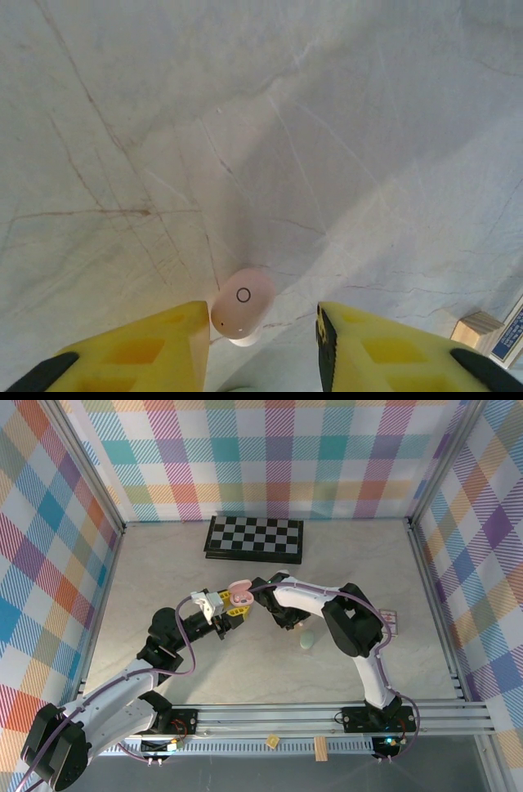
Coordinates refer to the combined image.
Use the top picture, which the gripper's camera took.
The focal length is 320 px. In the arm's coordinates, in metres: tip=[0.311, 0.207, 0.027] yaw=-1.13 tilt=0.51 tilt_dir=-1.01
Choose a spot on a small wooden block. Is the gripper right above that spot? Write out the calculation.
Small wooden block: pixel (475, 329)
Where the gripper would land: (262, 318)
Gap right in the picture ≈ 0.154 m
Gap up in the picture ≈ -0.087 m
Picture right, in the arm's axes = (cos(yaw), sin(yaw)) = (cos(-1.13), sin(-1.13)) = (0.427, -0.904)
Picture up, in the arm's axes = (-sin(yaw), cos(yaw)) = (0.904, 0.427)
Move = gap right × picture right + gap up × picture up = 0.154 × (0.427, -0.904) + (-0.087) × (0.904, 0.427) = (-0.013, -0.176) m
Goal = tip + move = (0.311, 0.207) + (-0.013, -0.176) = (0.298, 0.031) m
Length of the move = √((-0.013)² + (-0.176)²) = 0.176 m
Lined up (within 0.02 m)? 0.176 ≥ 0.02, so no
